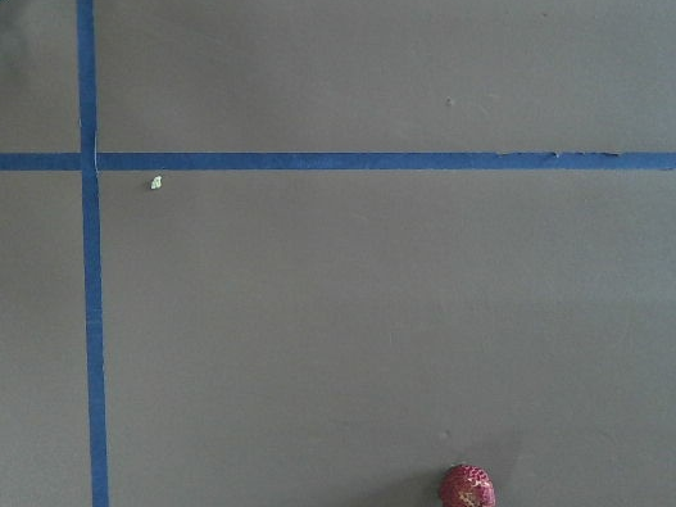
Camera distance of the spot at <463, 338>?
13.5 in.
the depth at the spot at <141, 371>?
13.8 in.
Estimate depth: the spot at <307, 176>.
13.4 in.
Tell me the distance between the camera and the spot at <191, 362>.
13.7 in.
Tell me the distance from the viewpoint to the spot at <361, 483>.
13.7 in.
